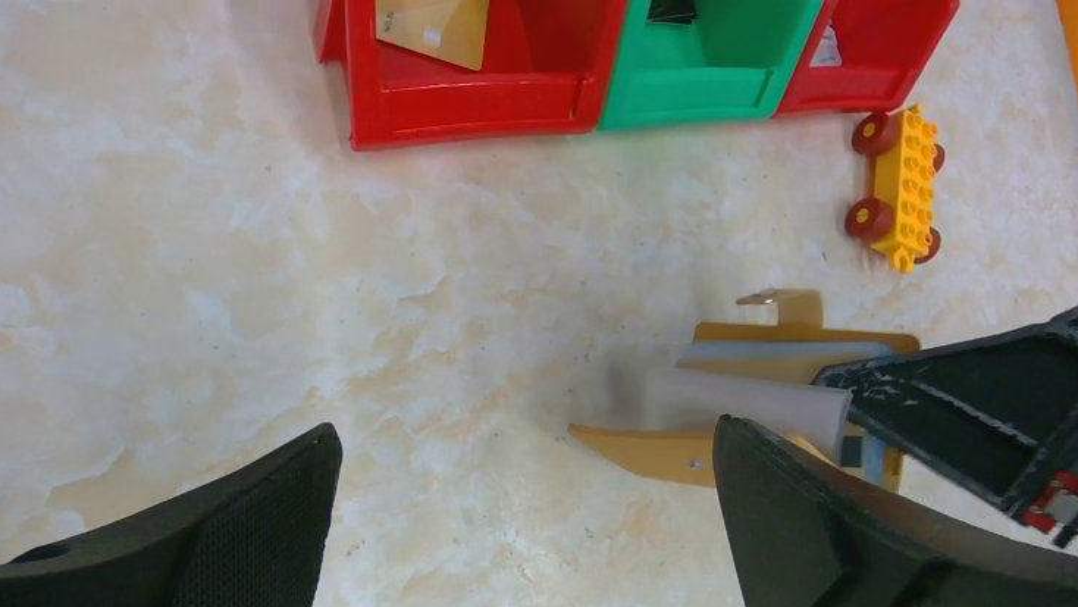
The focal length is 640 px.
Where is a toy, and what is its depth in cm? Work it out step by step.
Position in the image: (898, 185)
Edges: (890, 266), (896, 112)
Size in pixels = sqrt((896 - 890)**2 + (266 - 112)**2) = 154 px
Actual size ~ 10.6 cm
Depth = focal length * actual size / size in pixels = 640 * 10.6 / 154 = 44.1 cm
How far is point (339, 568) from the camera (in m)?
0.267
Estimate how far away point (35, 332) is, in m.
0.232
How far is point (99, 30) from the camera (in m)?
0.253
